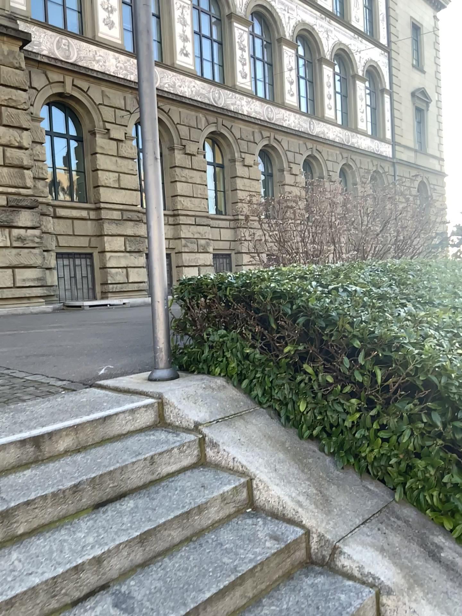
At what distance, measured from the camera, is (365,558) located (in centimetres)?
218

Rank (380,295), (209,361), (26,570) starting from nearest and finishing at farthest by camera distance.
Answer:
1. (26,570)
2. (380,295)
3. (209,361)

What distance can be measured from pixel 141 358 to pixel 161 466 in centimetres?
184

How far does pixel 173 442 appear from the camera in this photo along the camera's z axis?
8.58 ft

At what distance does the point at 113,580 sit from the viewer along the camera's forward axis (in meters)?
1.91

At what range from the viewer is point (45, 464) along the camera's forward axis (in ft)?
7.68

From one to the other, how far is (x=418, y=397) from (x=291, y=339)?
0.82 m

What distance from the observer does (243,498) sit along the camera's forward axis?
245 centimetres

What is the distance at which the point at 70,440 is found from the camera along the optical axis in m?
2.53

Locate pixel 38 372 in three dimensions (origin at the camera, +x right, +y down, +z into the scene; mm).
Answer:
(-1416, 530, 3781)

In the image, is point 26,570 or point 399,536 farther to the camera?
point 399,536

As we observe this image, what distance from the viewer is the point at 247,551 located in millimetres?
2100

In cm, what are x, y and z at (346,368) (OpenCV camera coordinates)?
(64, 37, 283)

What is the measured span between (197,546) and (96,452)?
0.69m

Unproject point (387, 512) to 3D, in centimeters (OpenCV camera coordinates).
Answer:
(76, 102, 248)

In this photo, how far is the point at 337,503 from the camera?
245 cm

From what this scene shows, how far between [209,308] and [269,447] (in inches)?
45.9

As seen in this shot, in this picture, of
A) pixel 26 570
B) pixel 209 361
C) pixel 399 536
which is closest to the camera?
pixel 26 570

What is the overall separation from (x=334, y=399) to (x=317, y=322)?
1.45ft

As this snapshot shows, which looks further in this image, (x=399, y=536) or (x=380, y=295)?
(x=380, y=295)

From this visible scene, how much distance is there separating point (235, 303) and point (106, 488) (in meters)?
1.56

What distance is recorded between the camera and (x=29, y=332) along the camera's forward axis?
4926mm
